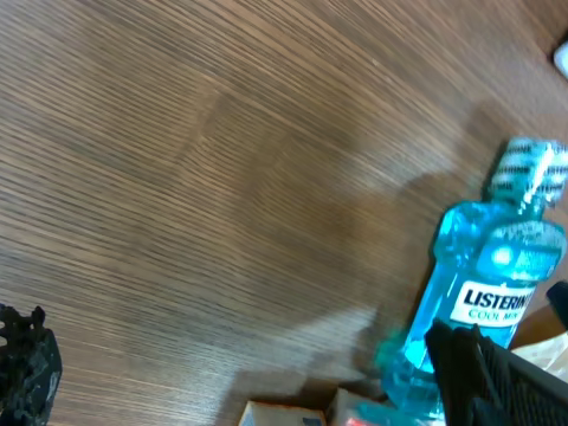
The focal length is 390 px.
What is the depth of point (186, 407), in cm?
21.4
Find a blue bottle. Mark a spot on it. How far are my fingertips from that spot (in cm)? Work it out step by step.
Where the fingertips would meet: at (250, 349), depth ≈ 9.5 cm
Blue bottle: at (498, 247), depth ≈ 19.6 cm
Ahead = object depth − fingertip depth = 19.6 − 9.5 = 10.1 cm
Right of the fingertips ≈ 12.7 cm
Down from the fingertips ≈ -1.6 cm
Total distance = √(ahead² + right² + down²) = √(10.1² + 12.7² + (-1.6)²) = 16.3 cm
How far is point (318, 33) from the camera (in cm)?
16.8
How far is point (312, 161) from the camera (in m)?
0.187
